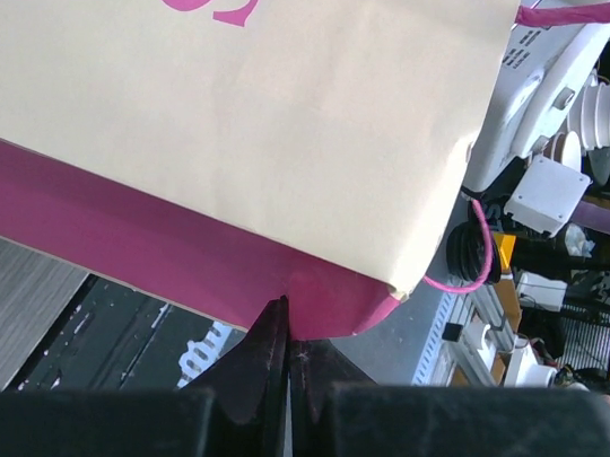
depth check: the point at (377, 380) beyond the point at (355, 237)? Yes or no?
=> Yes
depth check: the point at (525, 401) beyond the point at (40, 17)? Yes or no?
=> No
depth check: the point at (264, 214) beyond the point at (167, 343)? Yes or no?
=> No
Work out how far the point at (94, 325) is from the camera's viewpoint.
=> Approx. 321 millimetres
